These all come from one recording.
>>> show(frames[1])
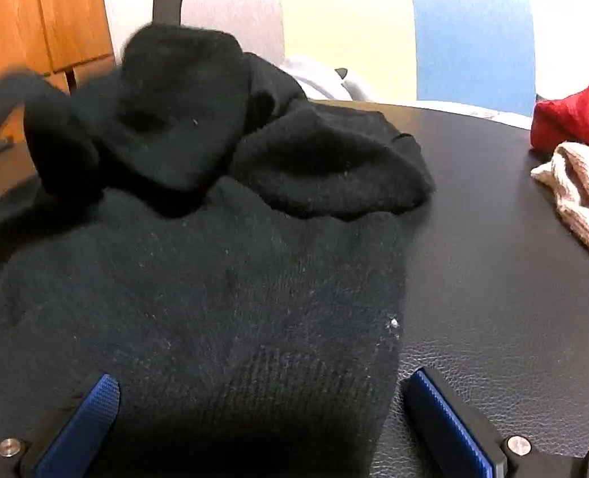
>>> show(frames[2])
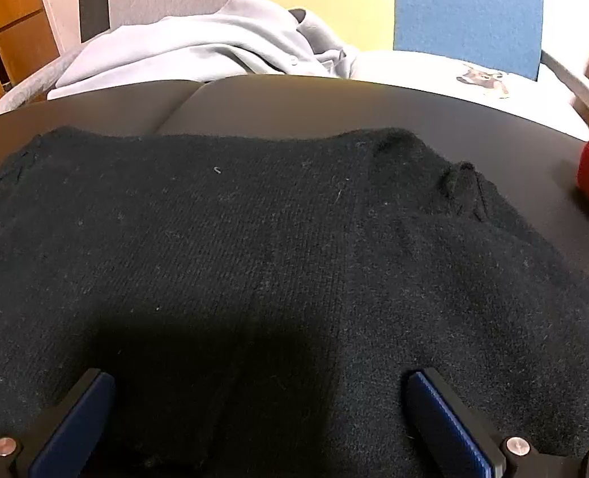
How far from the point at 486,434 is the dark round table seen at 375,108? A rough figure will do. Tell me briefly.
They're about 10 in apart.
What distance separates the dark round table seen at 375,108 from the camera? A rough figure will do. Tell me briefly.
Looks like 11 in.
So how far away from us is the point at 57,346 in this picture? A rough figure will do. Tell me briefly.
I'd estimate 4 in.
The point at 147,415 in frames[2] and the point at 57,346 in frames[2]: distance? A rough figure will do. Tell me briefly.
I'd say 2 in.
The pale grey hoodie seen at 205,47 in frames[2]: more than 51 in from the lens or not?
Nope.
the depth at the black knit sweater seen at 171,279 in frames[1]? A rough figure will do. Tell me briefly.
The black knit sweater seen at 171,279 in frames[1] sits about 6 in away.
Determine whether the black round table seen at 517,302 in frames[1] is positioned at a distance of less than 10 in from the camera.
Yep.
